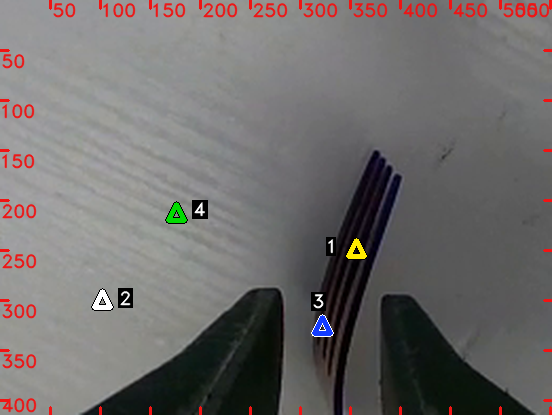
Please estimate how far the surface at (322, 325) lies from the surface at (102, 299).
Roughly 45 millimeters
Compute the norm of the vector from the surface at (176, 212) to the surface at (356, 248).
Roughly 35 millimeters
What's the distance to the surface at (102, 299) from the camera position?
Roughly 171 millimeters
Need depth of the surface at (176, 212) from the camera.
Roughly 162 millimeters
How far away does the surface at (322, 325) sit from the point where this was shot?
Roughly 165 millimeters
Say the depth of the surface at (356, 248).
Roughly 159 millimeters
